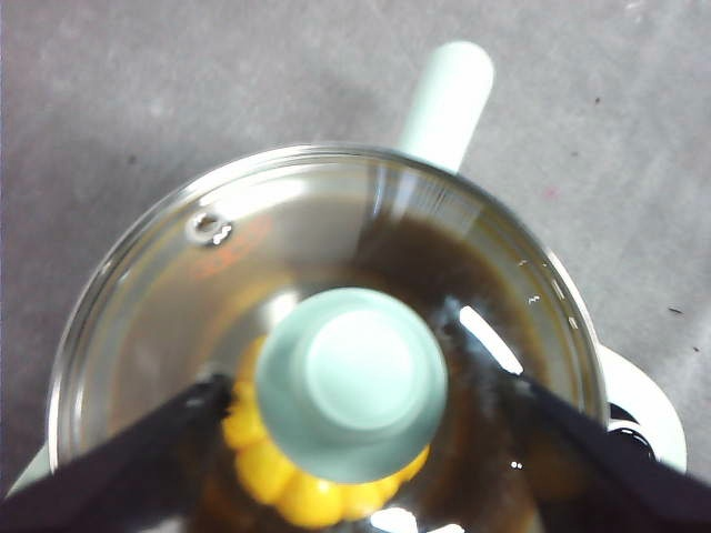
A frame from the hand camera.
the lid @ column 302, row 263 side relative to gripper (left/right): left
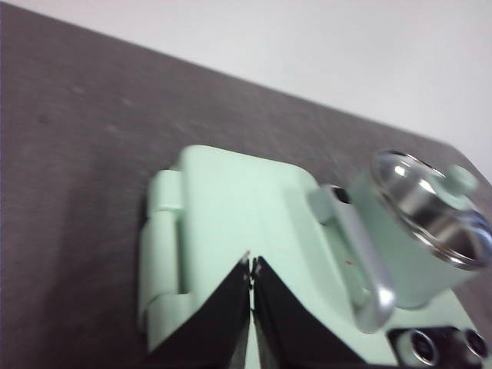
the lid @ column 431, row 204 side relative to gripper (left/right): right
